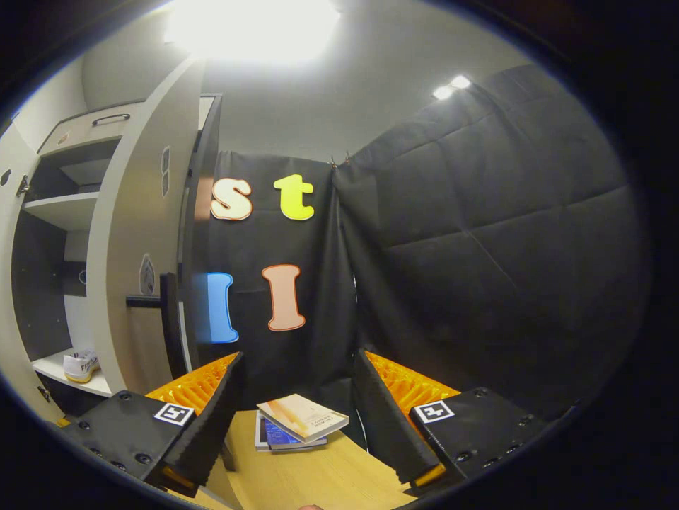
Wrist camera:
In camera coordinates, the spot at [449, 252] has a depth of 23.2 inches.
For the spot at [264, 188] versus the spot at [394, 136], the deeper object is the spot at [264, 188].
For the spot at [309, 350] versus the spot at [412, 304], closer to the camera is the spot at [412, 304].
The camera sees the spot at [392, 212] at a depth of 31.4 inches.
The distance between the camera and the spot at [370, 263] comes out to 35.9 inches.
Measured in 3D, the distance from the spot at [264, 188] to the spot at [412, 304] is 33.4 inches.
